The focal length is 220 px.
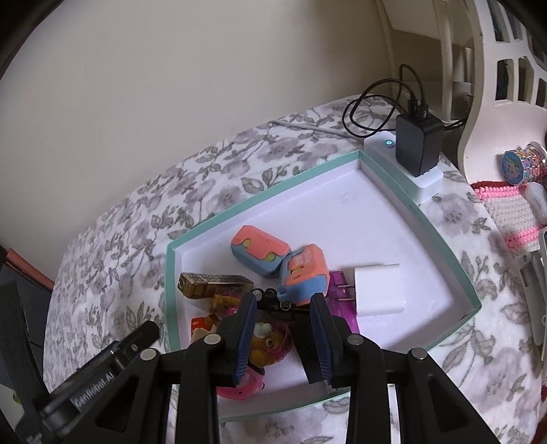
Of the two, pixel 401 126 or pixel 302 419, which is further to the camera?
pixel 401 126

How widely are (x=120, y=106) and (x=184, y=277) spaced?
481mm

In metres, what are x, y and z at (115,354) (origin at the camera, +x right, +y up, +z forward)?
(-0.094, -0.074, 0.083)

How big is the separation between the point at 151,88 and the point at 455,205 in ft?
1.911

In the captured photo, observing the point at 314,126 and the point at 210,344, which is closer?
the point at 210,344

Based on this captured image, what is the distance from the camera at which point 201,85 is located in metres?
0.381

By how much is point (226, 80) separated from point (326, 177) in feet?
1.046

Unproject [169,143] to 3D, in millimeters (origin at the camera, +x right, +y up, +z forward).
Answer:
(-252, 196, 462)

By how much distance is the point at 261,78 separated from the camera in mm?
388

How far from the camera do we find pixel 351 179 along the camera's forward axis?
0.262 metres

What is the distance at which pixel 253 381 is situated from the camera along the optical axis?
0.486ft

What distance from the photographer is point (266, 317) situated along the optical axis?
0.174m

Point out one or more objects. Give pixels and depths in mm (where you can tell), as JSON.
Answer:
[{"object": "shallow teal-rimmed white box", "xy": [269, 194], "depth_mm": 268}, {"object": "pink-and-white knitted mat", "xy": [512, 212]}, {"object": "bead jar", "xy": [523, 163]}, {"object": "black charger", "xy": [419, 145], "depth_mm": 168}, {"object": "white slatted basket", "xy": [505, 64]}, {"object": "orange-faced toy", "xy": [269, 342], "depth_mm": 153}]

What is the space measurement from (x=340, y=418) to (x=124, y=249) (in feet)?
1.497

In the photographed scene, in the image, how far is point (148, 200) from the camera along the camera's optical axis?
1.462 ft

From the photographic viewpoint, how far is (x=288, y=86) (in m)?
0.405

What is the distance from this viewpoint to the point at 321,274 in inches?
5.85

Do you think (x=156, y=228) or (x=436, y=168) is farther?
(x=156, y=228)
